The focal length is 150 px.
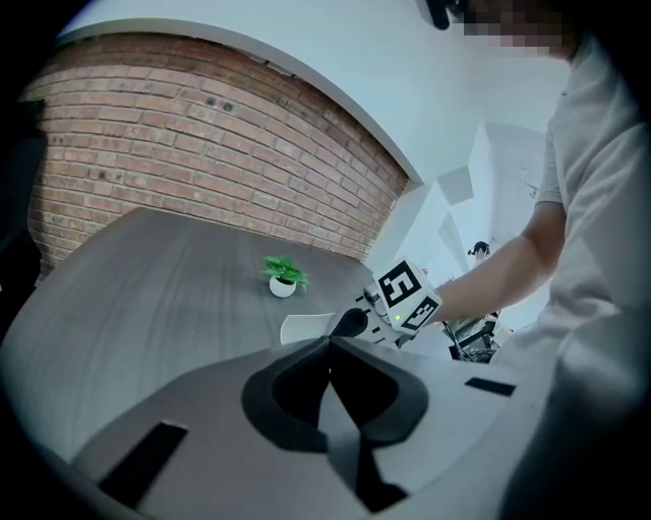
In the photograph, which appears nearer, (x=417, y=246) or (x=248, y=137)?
(x=248, y=137)

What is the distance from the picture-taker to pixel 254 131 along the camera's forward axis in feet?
1.505

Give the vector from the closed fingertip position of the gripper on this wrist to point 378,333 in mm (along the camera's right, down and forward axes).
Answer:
(70, 52, 94)

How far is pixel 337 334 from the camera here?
9.61 inches

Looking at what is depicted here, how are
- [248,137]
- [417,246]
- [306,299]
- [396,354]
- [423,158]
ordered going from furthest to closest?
1. [417,246]
2. [423,158]
3. [248,137]
4. [306,299]
5. [396,354]

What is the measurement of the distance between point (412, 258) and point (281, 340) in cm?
113.9

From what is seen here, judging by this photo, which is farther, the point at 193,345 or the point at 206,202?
the point at 206,202

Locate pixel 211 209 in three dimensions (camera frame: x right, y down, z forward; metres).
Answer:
(-0.472, -0.213, 0.531)

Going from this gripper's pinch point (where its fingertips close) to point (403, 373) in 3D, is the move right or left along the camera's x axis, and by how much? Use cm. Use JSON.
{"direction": "right", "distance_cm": 2.7}

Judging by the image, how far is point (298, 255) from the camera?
650mm

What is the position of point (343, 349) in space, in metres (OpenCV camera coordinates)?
(0.011, 0.057, 0.090)

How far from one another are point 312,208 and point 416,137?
707 mm

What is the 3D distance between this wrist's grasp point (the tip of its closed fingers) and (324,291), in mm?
367

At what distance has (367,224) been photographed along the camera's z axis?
3.220 ft

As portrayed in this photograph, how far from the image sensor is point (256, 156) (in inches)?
20.27

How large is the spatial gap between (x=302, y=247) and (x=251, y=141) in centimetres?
52.6

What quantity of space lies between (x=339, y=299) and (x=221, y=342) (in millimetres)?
349

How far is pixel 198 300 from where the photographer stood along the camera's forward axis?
9.06 inches

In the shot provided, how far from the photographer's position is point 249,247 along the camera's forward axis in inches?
20.15

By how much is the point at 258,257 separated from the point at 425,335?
0.687m

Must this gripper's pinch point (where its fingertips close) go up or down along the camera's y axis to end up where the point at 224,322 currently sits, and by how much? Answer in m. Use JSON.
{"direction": "down", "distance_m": 0.051}

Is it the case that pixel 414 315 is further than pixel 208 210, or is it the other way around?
pixel 208 210

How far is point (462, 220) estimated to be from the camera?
4.666 ft

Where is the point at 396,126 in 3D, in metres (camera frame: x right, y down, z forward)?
(0.337, -0.645, 0.553)

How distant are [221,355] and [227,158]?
650mm

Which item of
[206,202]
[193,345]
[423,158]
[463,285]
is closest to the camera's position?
[193,345]

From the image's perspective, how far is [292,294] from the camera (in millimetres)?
391
